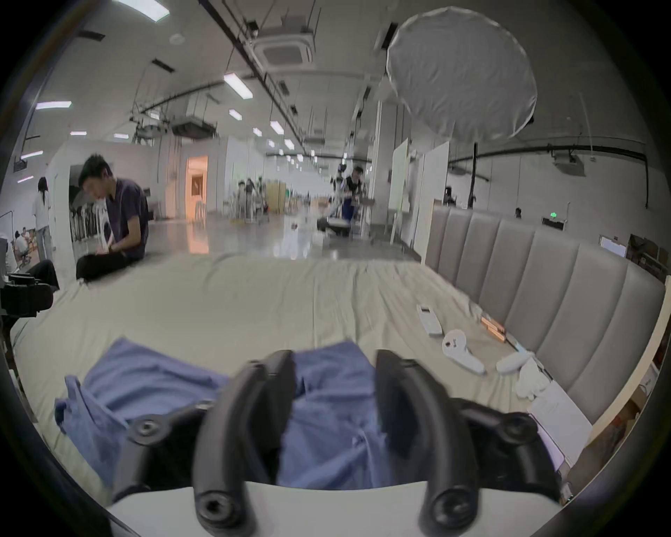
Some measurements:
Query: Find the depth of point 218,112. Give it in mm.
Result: Roughly 4649 mm.
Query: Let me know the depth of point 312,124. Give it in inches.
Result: Estimated at 248.0 in.
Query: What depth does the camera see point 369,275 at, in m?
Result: Estimated at 0.847 m.
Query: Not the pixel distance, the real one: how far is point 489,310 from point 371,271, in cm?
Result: About 52.3 cm.
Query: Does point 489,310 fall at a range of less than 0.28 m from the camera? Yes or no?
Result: No.
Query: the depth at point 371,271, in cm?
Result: Roughly 88.8 cm from the viewpoint.
